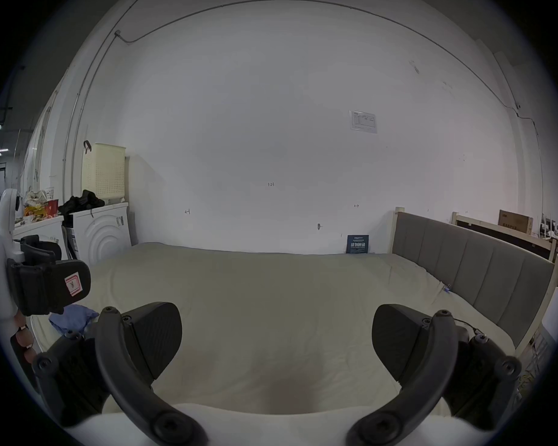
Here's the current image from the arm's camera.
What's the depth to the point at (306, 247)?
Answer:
1201 mm
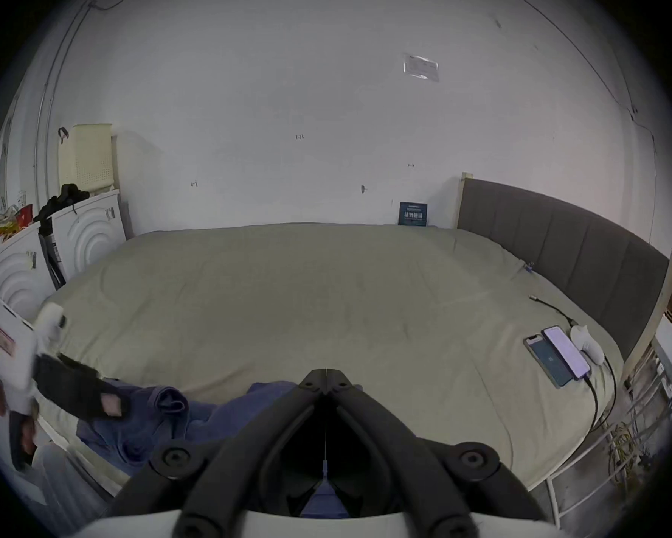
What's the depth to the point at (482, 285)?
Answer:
515 mm
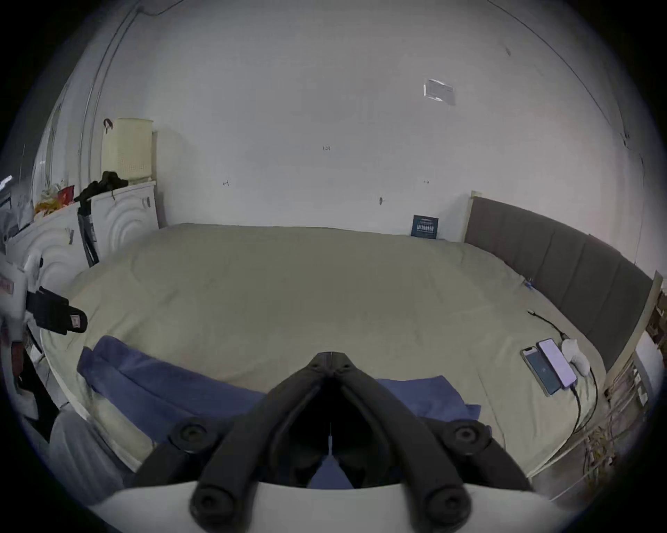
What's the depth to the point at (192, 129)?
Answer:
903 mm
